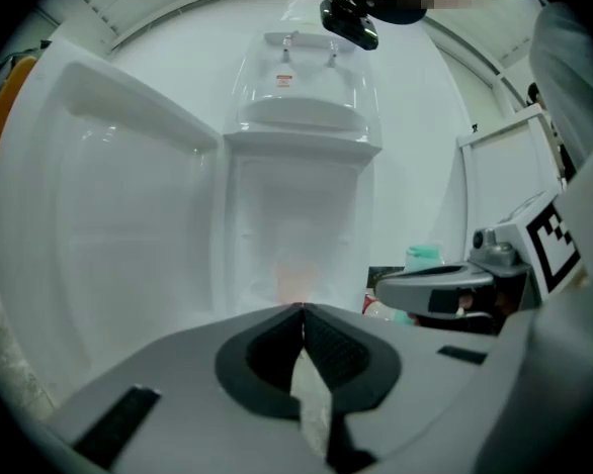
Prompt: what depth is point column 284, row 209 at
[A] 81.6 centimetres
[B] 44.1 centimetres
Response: B

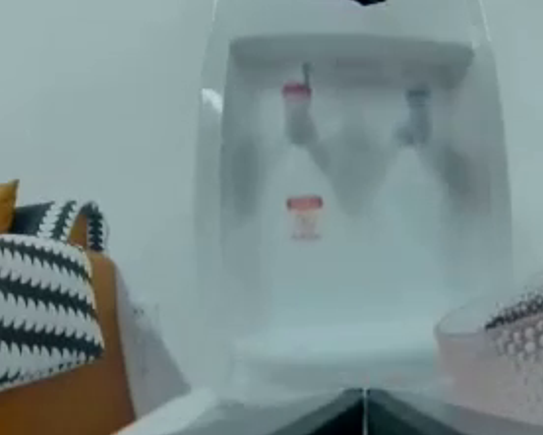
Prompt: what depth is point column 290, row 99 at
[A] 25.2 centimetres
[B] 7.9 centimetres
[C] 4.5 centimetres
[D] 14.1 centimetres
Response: A

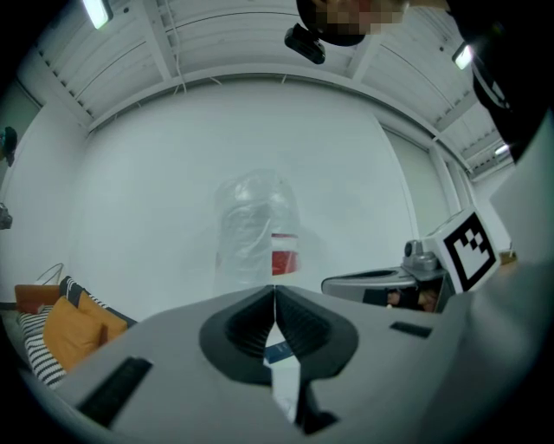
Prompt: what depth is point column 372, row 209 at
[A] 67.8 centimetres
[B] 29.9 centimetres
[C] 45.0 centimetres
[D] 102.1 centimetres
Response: A

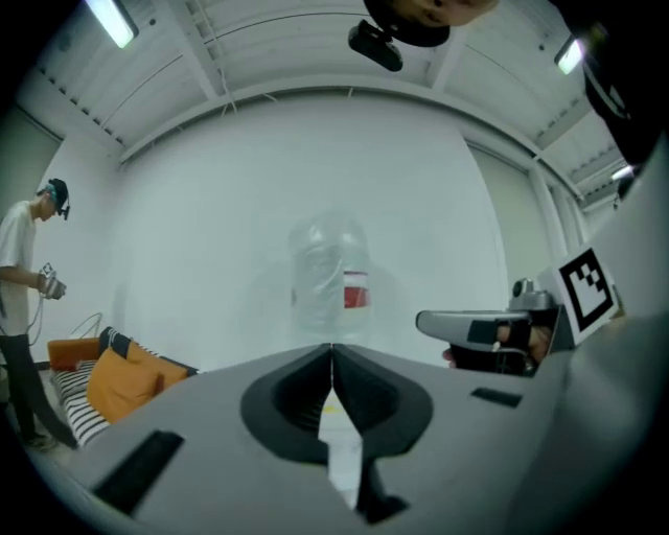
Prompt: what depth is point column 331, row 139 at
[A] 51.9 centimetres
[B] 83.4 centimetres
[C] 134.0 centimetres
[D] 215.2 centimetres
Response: B

